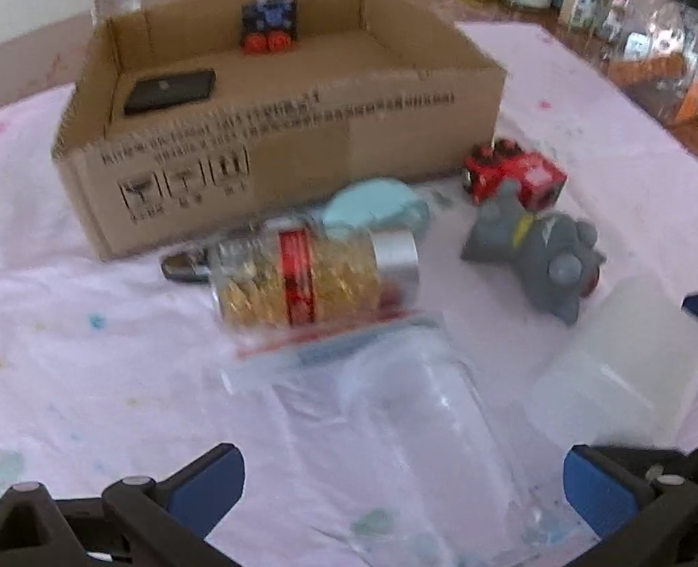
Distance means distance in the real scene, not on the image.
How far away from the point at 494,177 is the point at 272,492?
0.681 feet

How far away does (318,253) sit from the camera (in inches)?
8.44

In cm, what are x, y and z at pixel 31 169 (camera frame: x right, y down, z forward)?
(-24.4, -9.2, 32.8)

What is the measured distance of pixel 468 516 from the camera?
18.2 cm

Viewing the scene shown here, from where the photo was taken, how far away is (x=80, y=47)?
49.1 cm

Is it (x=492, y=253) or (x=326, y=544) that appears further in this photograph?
(x=492, y=253)

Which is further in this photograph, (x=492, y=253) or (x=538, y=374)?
(x=492, y=253)

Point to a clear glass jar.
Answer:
(429, 457)

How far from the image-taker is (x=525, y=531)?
0.176m

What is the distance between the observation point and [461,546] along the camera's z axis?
174 millimetres

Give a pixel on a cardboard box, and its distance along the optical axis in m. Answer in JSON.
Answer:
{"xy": [287, 143], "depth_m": 0.254}

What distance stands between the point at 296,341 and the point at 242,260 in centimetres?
4.6

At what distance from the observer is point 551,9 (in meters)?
0.582

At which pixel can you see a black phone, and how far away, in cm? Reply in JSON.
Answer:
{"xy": [171, 91], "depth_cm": 35.0}

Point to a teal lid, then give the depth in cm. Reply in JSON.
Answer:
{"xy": [372, 205], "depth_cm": 26.7}

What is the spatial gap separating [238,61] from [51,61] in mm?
266

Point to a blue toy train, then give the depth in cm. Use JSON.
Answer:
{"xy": [270, 24], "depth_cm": 39.5}

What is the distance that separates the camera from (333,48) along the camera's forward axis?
0.422m

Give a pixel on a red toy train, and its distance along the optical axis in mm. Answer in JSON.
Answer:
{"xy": [518, 171], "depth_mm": 283}

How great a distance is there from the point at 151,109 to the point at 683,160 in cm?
42.9

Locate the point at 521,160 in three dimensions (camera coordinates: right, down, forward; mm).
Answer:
(103, -76, 290)

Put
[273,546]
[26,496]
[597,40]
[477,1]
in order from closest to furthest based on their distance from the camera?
1. [26,496]
2. [273,546]
3. [597,40]
4. [477,1]

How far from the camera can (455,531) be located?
0.178 metres
